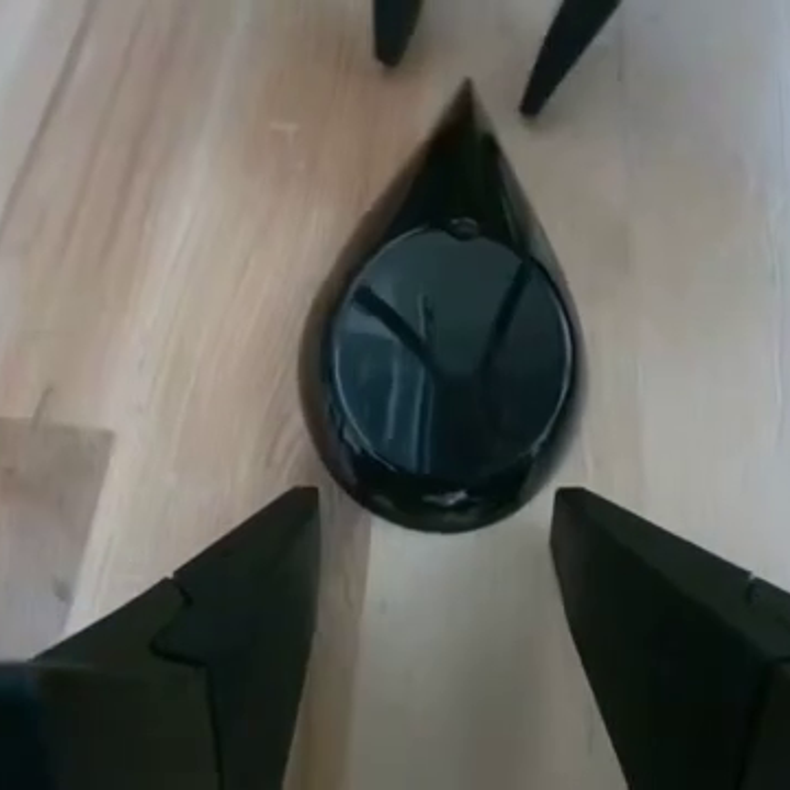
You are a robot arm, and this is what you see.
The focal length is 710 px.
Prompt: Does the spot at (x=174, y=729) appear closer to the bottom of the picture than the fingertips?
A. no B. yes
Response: B

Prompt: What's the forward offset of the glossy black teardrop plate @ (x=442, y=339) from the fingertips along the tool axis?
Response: 0.9 cm

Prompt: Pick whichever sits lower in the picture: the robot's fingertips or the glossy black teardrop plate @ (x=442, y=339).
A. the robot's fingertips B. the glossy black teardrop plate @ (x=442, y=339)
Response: A

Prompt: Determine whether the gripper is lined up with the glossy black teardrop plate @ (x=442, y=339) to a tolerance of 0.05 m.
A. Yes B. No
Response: A

